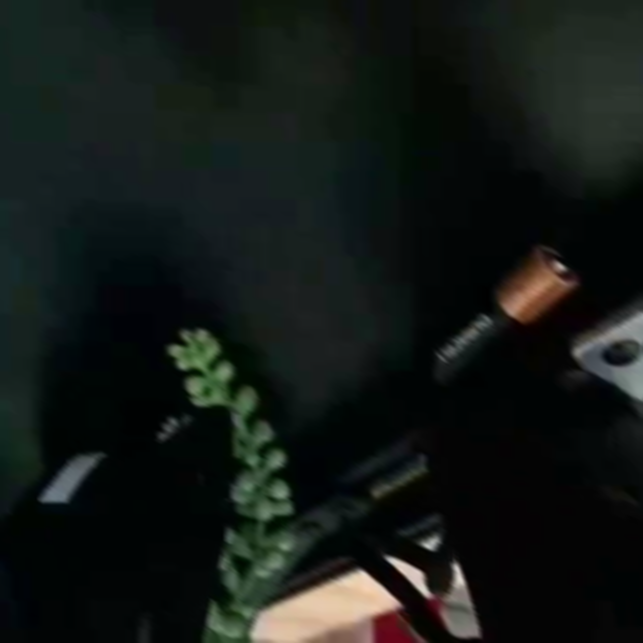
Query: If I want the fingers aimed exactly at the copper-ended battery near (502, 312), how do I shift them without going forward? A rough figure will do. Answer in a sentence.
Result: Adjust 52 millimetres to the right and 2 millimetres up.
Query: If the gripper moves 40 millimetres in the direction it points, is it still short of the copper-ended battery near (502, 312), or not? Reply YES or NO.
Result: YES.
